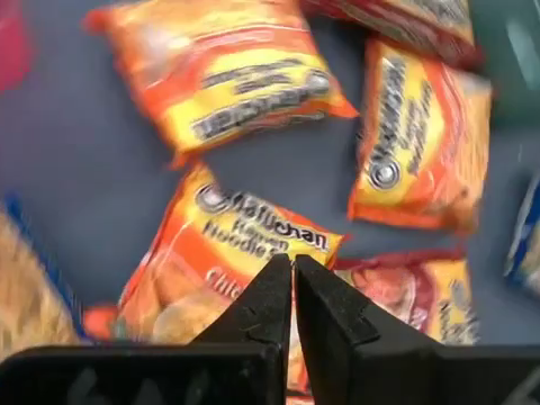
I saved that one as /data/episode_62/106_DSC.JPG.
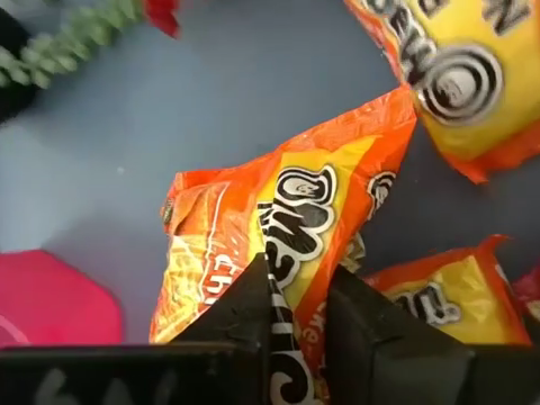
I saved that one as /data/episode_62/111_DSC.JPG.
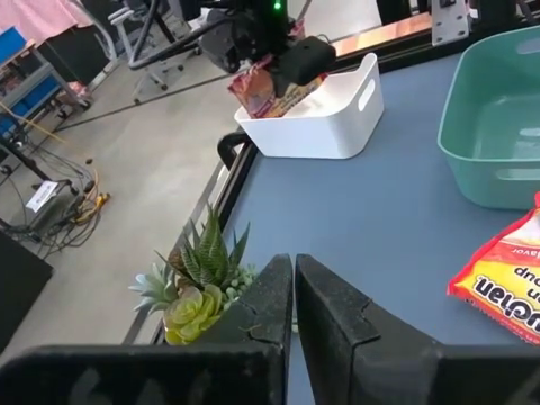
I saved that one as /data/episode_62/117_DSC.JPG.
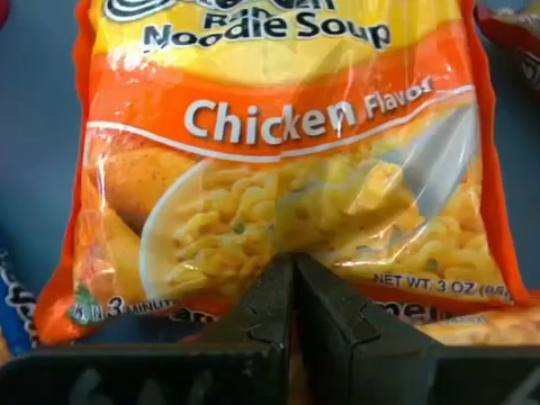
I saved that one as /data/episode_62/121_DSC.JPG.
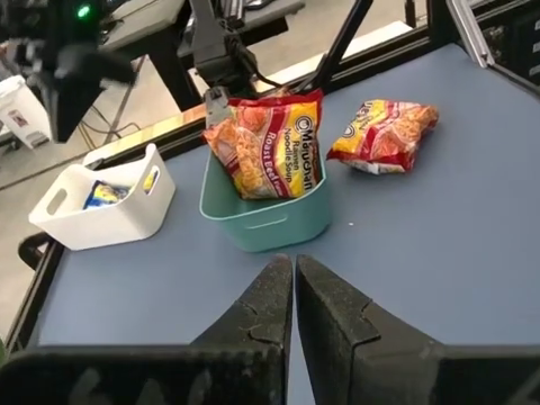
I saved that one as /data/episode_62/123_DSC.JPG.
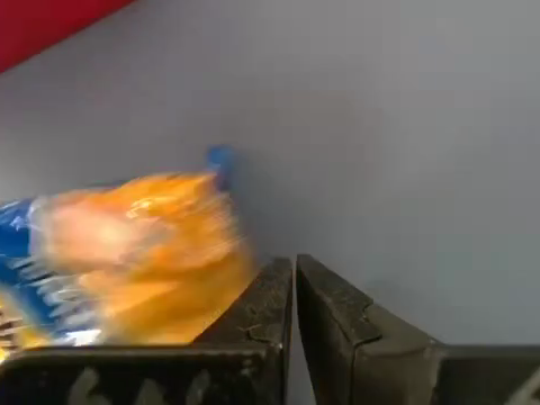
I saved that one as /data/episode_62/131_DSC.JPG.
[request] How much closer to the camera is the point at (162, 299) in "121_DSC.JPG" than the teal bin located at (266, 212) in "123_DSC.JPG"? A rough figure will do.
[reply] 28cm
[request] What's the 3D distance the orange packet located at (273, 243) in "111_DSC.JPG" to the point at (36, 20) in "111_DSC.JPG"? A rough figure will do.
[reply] about 24cm
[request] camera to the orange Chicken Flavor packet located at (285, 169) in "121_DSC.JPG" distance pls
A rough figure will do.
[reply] about 10cm
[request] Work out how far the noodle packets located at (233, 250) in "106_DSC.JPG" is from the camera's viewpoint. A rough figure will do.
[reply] about 21cm
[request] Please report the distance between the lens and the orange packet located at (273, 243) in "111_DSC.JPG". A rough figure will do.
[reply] about 10cm
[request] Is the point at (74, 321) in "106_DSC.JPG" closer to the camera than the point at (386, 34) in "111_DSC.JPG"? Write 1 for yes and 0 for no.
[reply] 0
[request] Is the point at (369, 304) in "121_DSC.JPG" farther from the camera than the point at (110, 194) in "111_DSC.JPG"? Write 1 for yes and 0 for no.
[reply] 0
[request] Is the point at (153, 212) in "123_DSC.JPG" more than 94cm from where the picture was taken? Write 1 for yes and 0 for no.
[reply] 0
